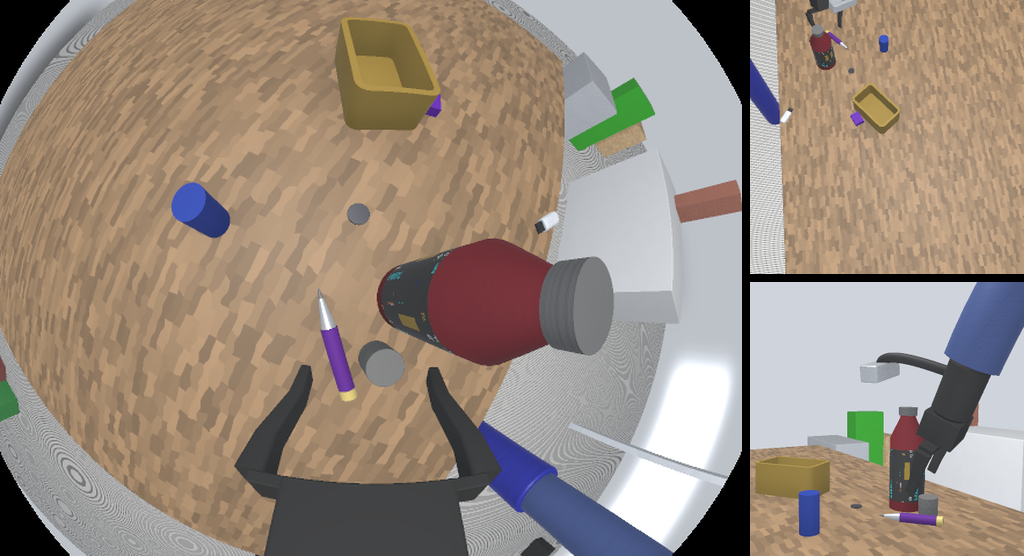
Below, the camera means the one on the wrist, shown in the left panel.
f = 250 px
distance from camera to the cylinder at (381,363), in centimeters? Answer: 17.3cm
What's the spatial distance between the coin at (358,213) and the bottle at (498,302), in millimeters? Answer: 151mm
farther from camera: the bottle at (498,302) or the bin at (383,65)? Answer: the bin
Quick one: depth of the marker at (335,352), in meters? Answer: 0.185m
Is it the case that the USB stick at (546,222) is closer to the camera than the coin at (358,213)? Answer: no
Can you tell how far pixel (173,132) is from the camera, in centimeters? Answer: 17.2cm
